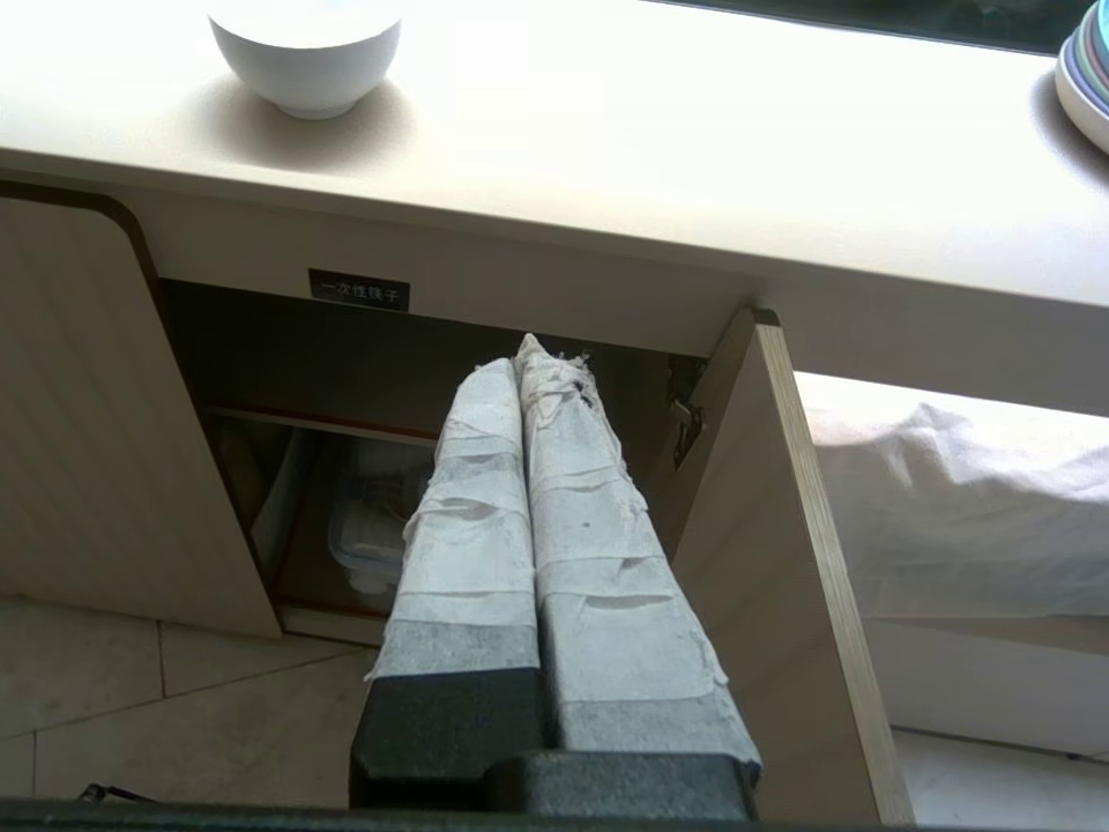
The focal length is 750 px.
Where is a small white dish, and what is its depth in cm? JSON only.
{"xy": [306, 53], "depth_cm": 38.7}
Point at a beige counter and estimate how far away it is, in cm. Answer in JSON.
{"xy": [594, 140], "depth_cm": 45.5}
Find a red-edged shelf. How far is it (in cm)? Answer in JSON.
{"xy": [315, 424], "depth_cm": 84.2}
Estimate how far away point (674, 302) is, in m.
0.455
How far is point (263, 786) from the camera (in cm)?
107.8
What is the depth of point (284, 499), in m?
1.074
